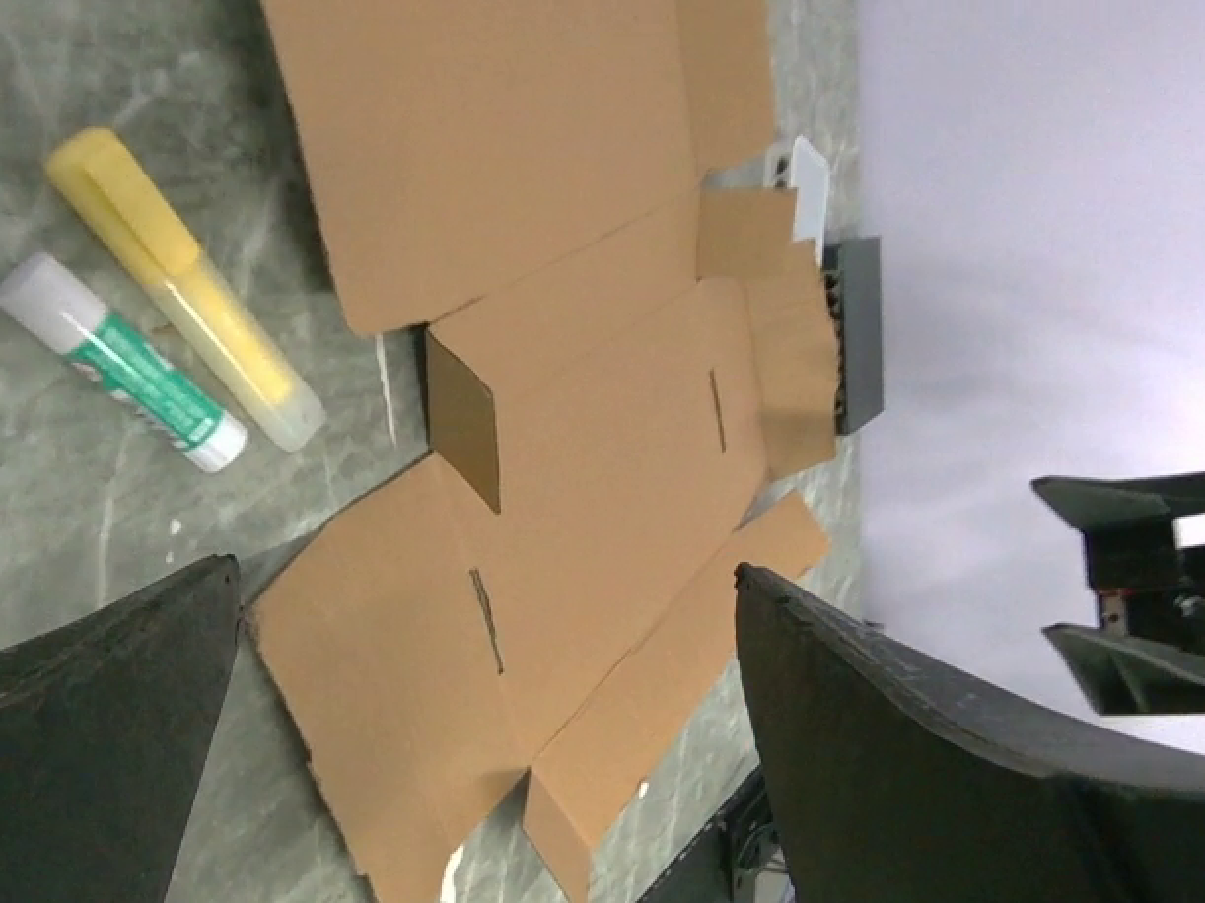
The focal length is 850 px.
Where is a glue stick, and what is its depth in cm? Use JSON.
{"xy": [52, 304], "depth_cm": 23.2}
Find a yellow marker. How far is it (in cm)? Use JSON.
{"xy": [93, 168], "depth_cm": 23.9}
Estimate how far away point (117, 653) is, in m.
0.10
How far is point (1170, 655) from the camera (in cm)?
44.4
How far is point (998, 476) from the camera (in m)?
0.81
